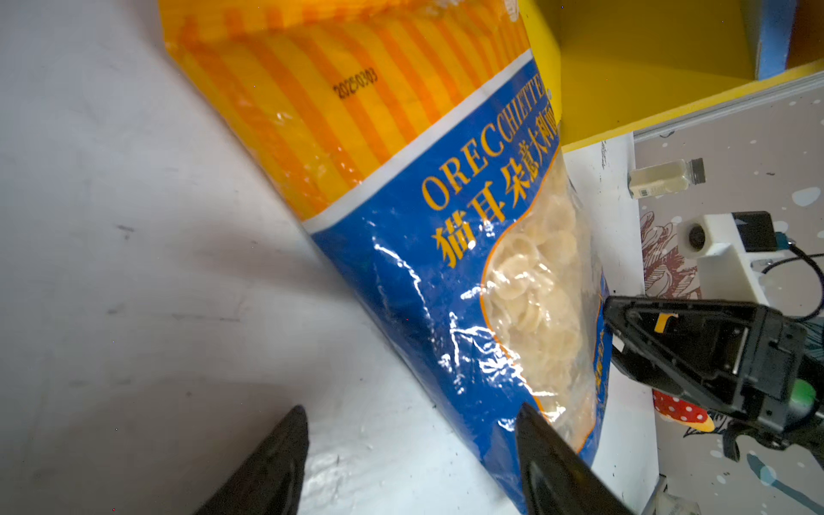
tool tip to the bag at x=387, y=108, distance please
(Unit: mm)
96 mm
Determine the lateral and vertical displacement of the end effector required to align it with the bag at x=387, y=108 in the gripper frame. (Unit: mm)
left 8 mm, then up 84 mm
